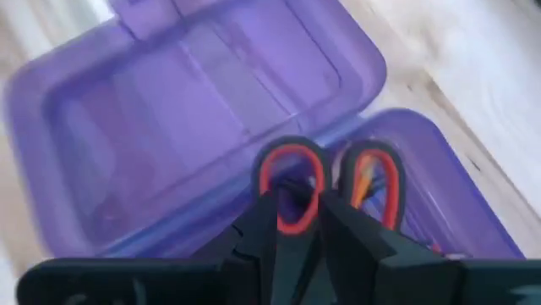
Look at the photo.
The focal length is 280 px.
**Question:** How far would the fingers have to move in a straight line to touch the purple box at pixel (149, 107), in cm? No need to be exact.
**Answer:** 14 centimeters

